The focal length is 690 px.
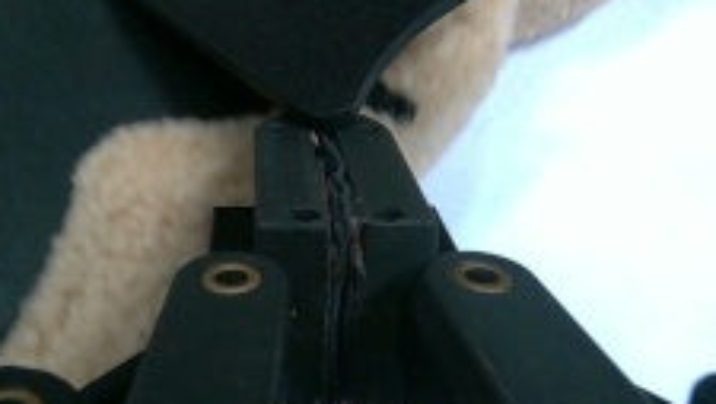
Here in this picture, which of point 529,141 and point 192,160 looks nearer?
point 192,160

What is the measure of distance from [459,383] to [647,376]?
84 mm

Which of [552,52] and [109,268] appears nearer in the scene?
[109,268]

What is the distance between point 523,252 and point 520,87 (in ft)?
0.138

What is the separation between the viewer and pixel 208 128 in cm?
10.3

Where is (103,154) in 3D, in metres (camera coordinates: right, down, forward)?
(-0.042, -0.008, 0.109)

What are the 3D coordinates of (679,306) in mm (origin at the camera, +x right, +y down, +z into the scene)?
(61, 20, 145)

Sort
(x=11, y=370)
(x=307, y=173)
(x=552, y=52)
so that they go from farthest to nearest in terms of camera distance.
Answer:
(x=552, y=52)
(x=307, y=173)
(x=11, y=370)

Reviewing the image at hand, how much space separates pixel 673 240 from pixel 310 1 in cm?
9.4

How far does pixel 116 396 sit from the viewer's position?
0.211ft

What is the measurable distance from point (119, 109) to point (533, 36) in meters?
0.101

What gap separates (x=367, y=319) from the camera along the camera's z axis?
0.261 feet

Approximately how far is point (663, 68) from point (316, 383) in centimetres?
13.3

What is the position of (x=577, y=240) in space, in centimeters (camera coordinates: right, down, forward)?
(4.3, 0.7, 14.9)

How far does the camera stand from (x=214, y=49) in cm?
9.8

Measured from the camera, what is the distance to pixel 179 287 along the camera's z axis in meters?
0.069

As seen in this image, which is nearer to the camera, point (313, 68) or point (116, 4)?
point (313, 68)

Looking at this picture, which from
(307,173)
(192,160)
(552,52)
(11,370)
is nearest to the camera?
(11,370)

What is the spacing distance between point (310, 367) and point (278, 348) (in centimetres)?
1.9

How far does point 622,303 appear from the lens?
5.64 inches

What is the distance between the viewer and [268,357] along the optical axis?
2.40 inches

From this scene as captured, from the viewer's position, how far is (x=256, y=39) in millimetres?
98

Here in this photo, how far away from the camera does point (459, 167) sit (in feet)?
0.500
